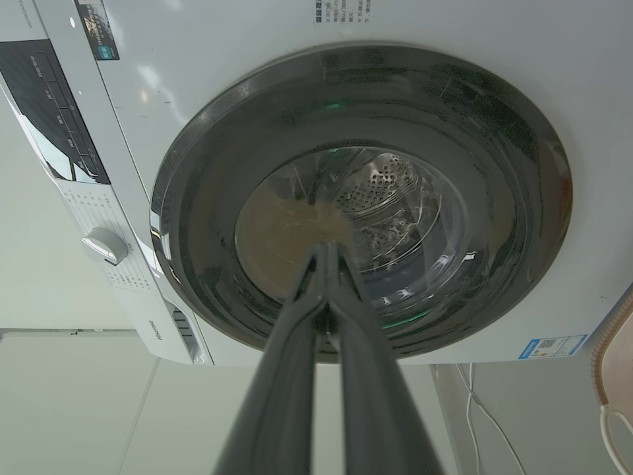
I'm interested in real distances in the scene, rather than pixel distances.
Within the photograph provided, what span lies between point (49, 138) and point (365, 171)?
0.37 m

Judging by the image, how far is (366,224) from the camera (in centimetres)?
46.1

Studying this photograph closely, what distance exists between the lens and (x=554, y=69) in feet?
0.99

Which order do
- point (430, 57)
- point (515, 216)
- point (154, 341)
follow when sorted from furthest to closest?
point (154, 341)
point (515, 216)
point (430, 57)

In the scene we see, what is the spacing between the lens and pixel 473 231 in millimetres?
396

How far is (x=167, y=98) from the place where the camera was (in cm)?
31.9

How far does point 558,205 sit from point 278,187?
313 millimetres

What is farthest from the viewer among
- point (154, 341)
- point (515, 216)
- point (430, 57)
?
point (154, 341)

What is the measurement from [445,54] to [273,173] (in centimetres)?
19.3

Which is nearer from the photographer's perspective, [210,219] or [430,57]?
[430,57]

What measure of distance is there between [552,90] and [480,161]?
3.96 inches

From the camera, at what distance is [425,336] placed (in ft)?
1.67

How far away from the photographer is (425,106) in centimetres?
28.0

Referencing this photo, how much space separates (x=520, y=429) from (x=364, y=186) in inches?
34.84

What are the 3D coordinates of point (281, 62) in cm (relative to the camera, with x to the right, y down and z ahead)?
(-3.1, -15.3, 28.1)

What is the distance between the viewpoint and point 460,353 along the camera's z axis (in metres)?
0.59

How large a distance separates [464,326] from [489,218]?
193 millimetres

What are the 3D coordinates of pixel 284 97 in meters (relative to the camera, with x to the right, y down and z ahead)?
(-0.028, -0.120, 0.277)

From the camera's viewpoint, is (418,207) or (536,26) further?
(418,207)

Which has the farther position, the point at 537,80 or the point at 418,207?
the point at 418,207

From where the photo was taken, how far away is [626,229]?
425 millimetres

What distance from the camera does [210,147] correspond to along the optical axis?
1.022 ft

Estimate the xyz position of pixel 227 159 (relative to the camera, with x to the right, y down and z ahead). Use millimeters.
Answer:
(-88, -77, 321)
